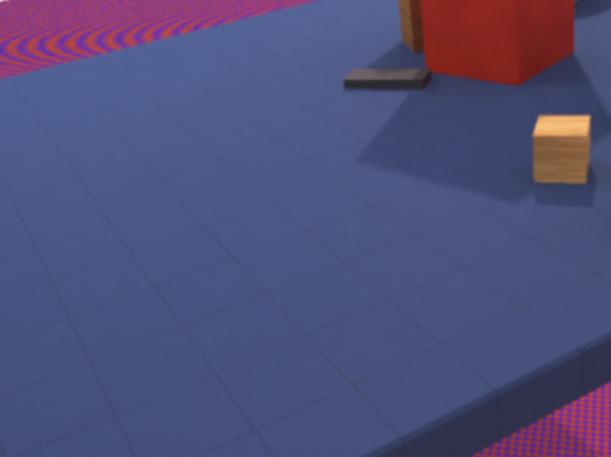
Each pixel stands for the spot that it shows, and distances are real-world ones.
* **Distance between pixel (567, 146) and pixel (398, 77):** 23.7 cm
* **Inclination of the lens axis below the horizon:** 28 degrees
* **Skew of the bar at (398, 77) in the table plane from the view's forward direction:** 62 degrees
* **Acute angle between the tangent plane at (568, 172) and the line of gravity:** 0 degrees
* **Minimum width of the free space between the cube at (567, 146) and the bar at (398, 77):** 17.8 cm
